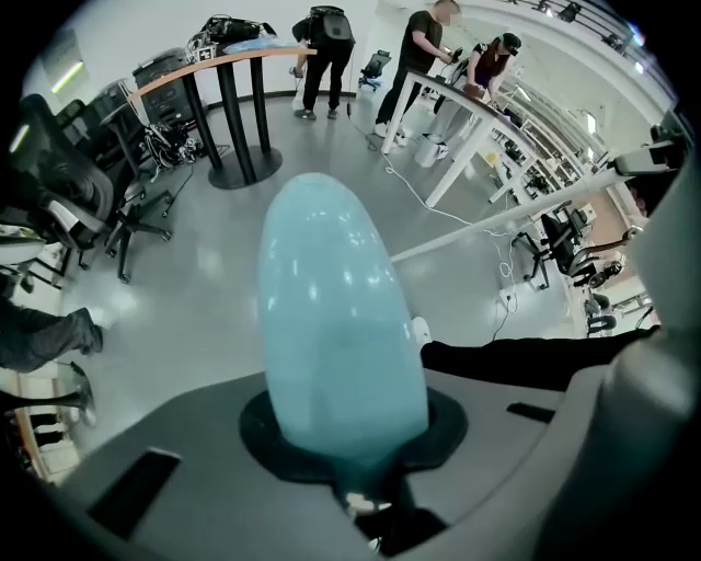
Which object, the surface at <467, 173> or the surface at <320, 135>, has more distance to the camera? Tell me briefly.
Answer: It's the surface at <467, 173>.
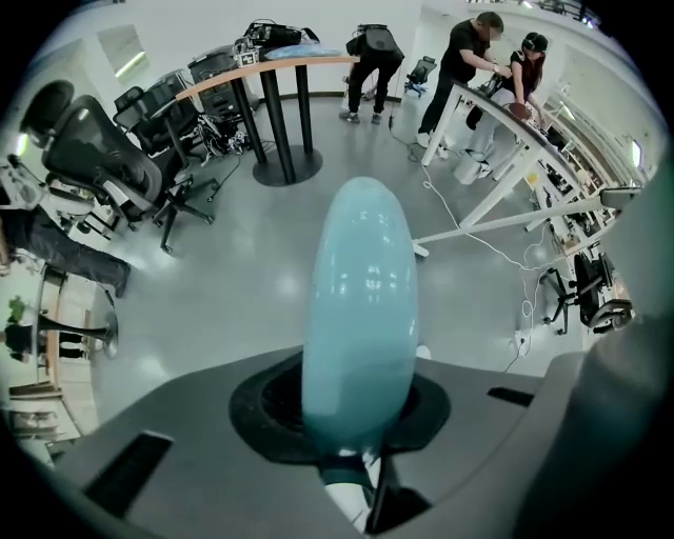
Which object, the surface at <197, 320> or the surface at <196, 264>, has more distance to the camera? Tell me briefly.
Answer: It's the surface at <196, 264>.
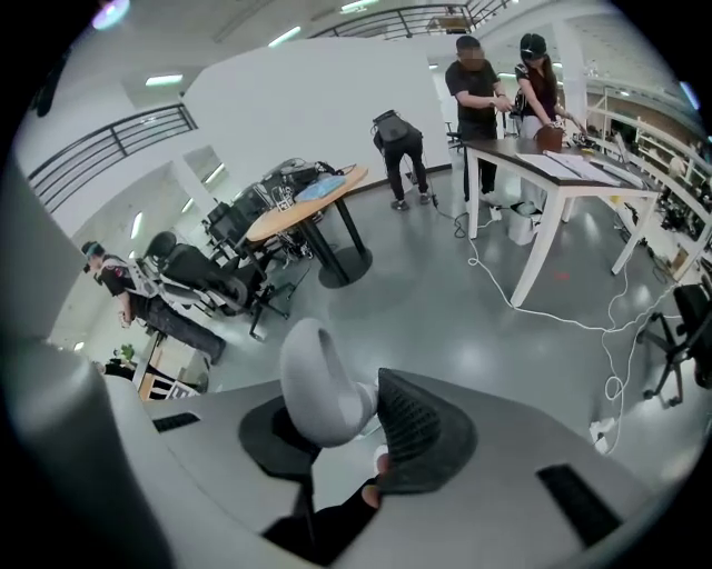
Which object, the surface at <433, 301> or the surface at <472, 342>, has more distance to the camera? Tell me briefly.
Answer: It's the surface at <433, 301>.
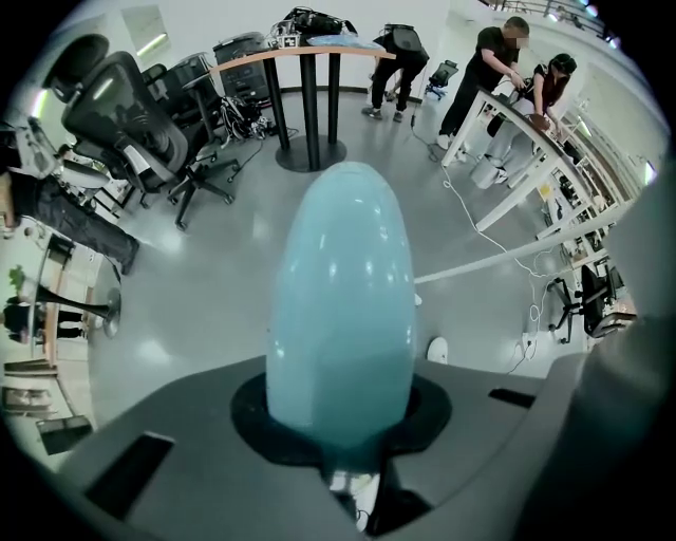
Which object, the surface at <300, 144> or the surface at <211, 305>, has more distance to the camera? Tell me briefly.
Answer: It's the surface at <300, 144>.
